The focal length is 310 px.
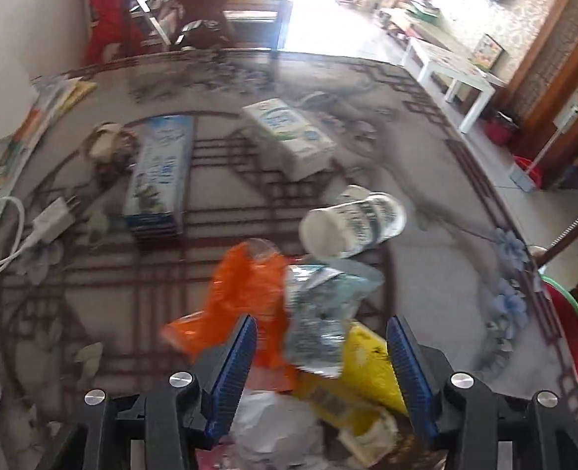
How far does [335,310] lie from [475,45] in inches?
128.38

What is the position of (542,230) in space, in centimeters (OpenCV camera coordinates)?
(163.4, -4.7, 147.4)

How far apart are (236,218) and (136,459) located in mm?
235

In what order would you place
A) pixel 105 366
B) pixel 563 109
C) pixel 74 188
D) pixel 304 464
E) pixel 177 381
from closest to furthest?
pixel 177 381
pixel 304 464
pixel 105 366
pixel 74 188
pixel 563 109

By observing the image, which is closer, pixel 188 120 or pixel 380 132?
pixel 188 120

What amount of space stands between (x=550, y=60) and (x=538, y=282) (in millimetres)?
2378

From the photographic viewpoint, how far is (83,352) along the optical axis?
0.659 ft

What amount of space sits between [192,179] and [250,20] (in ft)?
5.942

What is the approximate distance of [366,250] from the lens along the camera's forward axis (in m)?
0.294

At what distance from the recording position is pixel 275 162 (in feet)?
1.102

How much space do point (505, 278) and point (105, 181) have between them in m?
0.485

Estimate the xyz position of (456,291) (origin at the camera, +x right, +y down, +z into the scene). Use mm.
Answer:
(173, 58, 279)

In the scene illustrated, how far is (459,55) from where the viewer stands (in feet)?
6.843

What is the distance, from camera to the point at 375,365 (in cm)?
18.3

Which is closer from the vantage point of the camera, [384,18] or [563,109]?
[563,109]

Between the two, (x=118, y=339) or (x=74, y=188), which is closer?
(x=118, y=339)

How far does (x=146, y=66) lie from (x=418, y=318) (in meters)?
0.589

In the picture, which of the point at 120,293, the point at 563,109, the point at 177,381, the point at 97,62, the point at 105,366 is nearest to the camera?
the point at 177,381

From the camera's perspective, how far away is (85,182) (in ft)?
0.976

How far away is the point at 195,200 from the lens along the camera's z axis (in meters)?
0.301

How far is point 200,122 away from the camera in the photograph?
37.4cm

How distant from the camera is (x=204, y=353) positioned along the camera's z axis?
0.092 m

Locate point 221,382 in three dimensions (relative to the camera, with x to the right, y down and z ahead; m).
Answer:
(-0.020, 0.042, 0.080)
